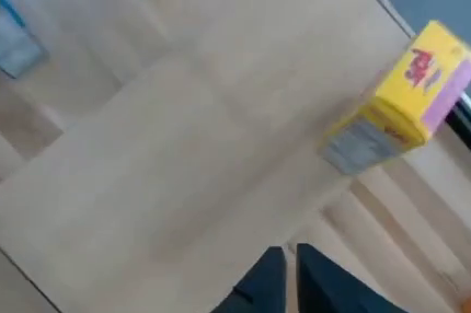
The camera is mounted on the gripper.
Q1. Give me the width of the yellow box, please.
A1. 4.3 cm

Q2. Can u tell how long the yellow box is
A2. 12.9 cm

